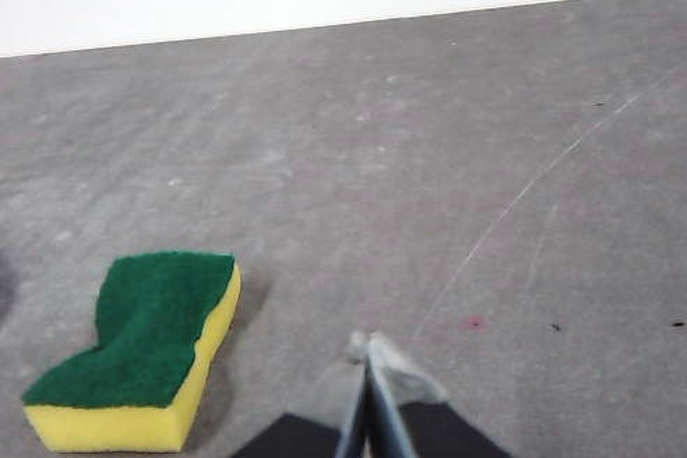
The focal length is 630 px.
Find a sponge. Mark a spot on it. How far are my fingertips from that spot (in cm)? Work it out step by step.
Where the fingertips would meet: pixel (368, 354), depth ≈ 13.4 cm
Sponge: pixel (123, 395), depth ≈ 25.3 cm
Ahead = object depth - fingertip depth = 25.3 - 13.4 = 11.9 cm
Right of the fingertips ≈ -9.8 cm
Down from the fingertips ≈ 3.9 cm
Distance = √(ahead² + right² + down²) = √(11.9² + (-9.8)² + 3.9²) = 15.9 cm
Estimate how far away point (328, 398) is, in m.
0.100
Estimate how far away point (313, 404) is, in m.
0.098
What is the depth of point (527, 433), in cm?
25.1
